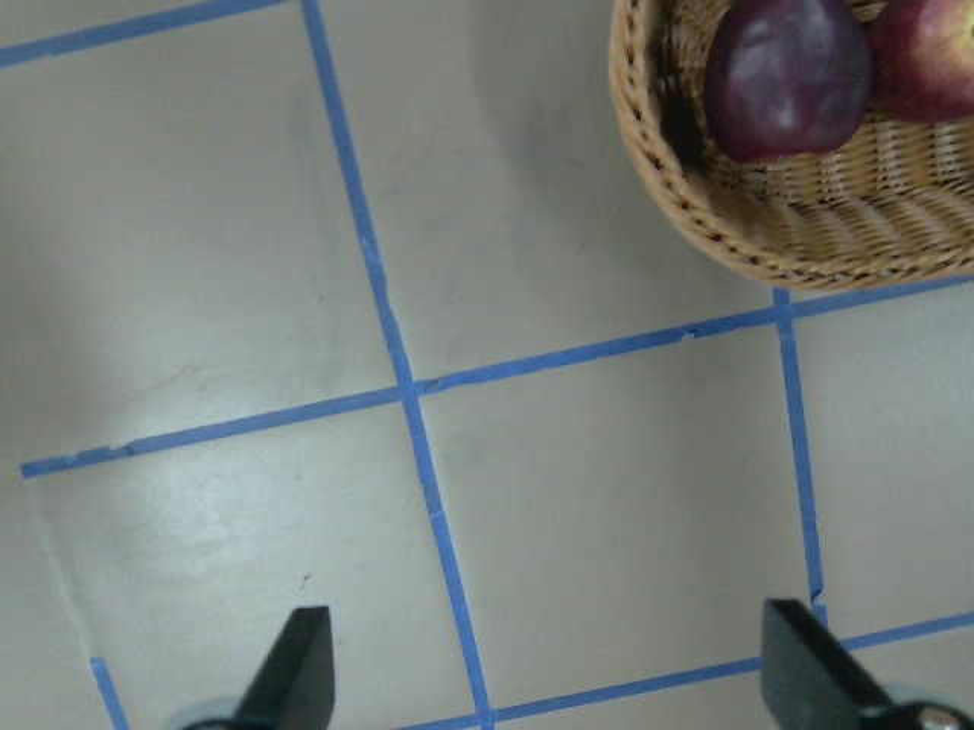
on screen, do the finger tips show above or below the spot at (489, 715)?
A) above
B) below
A
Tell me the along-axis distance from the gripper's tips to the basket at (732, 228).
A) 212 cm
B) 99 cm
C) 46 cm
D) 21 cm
D
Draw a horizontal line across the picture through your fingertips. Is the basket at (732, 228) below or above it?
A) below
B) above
B
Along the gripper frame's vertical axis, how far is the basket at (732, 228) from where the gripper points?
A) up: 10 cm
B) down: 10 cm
A
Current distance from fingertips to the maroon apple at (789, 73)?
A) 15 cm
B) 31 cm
B
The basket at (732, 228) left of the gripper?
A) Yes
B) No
B
